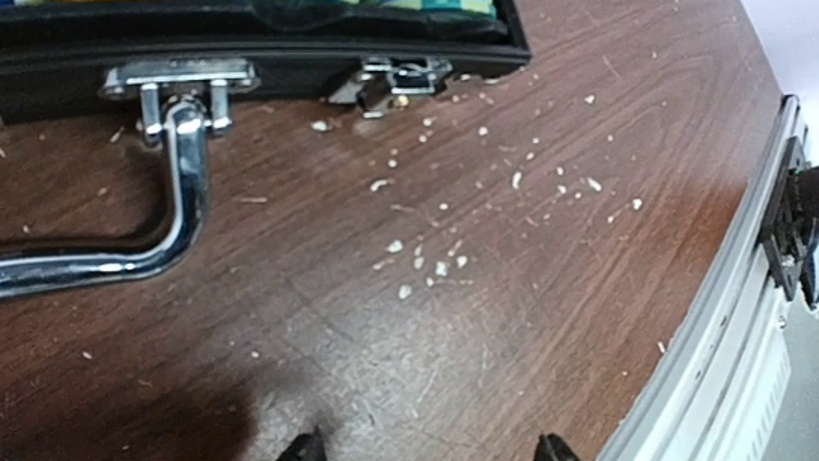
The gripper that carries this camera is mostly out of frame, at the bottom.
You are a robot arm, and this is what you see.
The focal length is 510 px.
How would the gripper need to translate, in its own coordinates, for its tips to touch the case handle seen at (178,198)? Reply in plain English.
In gripper coordinates, the offset from the fingertips to the case handle seen at (178,198) is 5 centimetres left, 5 centimetres up and 3 centimetres forward.
